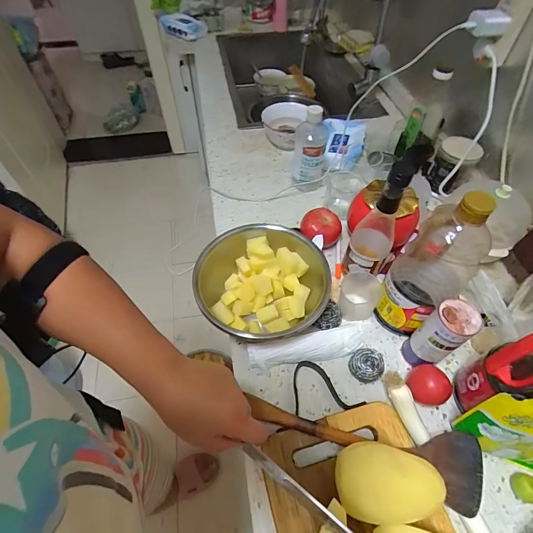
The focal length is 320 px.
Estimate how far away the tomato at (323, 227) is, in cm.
63.8
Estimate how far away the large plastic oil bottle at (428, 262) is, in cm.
46.4
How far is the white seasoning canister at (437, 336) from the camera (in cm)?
47.3
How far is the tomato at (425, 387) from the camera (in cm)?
46.9
